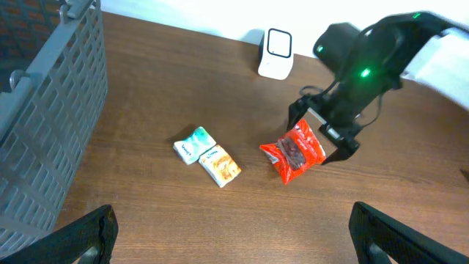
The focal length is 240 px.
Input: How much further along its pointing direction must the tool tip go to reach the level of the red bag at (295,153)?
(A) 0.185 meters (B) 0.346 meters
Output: B
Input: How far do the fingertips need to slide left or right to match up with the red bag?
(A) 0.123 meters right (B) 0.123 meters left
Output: A
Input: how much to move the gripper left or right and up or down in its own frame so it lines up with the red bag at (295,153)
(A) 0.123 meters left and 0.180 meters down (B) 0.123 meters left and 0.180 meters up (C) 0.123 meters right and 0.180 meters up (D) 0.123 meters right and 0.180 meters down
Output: D
